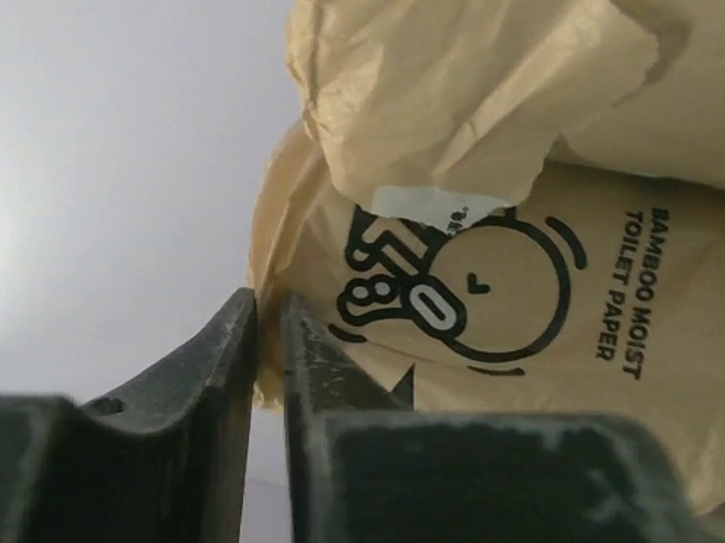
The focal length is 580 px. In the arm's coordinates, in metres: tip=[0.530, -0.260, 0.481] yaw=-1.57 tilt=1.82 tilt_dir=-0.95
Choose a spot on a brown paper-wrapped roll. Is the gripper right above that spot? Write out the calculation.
Brown paper-wrapped roll: pixel (607, 294)
Going straight down, the gripper lands at: (299, 304)
Error right in the image ≈ 0.024 m
Error up in the image ≈ -0.010 m
Image right, in the arm's axes = (cos(yaw), sin(yaw)) = (cos(-1.57), sin(-1.57)) = (0.001, -1.000)
Image up, in the arm's axes = (-sin(yaw), cos(yaw)) = (1.000, 0.001)
Move = error right * image right + error up * image up = 0.024 * (0.001, -1.000) + (-0.010) * (1.000, 0.001) = (-0.010, -0.024) m
Target = tip + move = (0.530, -0.260) + (-0.010, -0.024) = (0.520, -0.284) m
Distance to move = sqrt((-0.010)^2 + (-0.024)^2) = 0.026 m
Lined up (within 0.02 m)? 0.026 >= 0.02, so no
